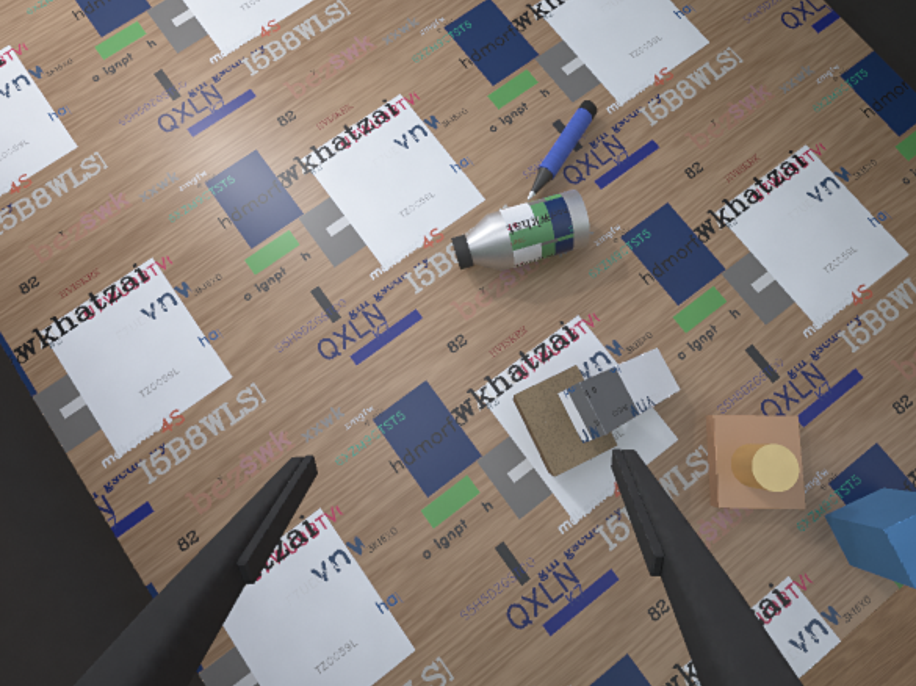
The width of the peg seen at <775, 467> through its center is 3.8 centimetres.
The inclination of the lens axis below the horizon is 77 degrees.
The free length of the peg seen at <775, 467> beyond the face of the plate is 3.4 centimetres.
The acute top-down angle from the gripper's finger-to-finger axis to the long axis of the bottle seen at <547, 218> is 16 degrees.
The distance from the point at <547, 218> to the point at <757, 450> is 26.4 centimetres.
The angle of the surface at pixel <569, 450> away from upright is 90 degrees.
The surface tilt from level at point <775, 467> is 0 degrees.
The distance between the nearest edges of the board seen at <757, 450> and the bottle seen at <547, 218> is 19.4 centimetres.
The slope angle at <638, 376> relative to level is 36 degrees.
